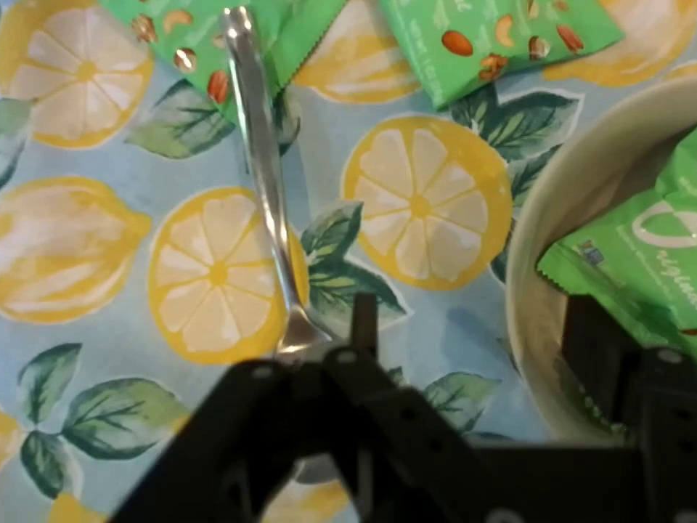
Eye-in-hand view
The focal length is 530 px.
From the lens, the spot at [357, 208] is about 0.240 m away.
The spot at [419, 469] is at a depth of 0.081 m.
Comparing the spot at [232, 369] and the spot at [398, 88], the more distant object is the spot at [398, 88].
